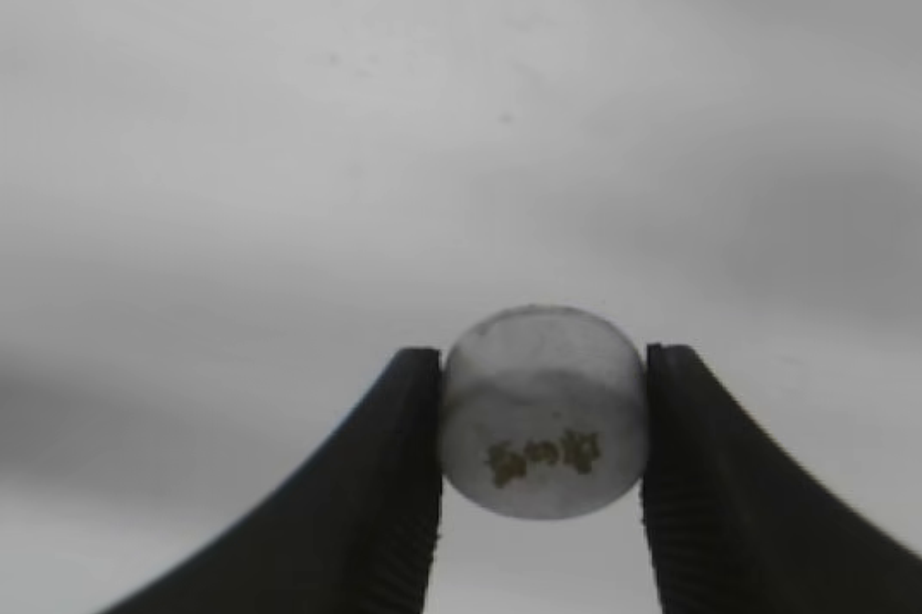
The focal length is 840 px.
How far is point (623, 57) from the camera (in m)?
0.232
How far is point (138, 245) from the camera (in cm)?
24.9
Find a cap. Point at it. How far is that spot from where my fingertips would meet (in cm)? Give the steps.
Where the fingertips would meet: at (546, 414), depth ≈ 12.1 cm
Cap: at (542, 413), depth ≈ 10.7 cm
Forward = object depth - fingertip depth = 10.7 - 12.1 = -1.4 cm
Right of the fingertips ≈ 0.0 cm
Down from the fingertips ≈ -0.3 cm
Distance = sqrt(forward^2 + right^2 + down^2) = sqrt((-1.4)^2 + 0.0^2 + (-0.3)^2) = 1.4 cm
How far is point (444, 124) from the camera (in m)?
0.237
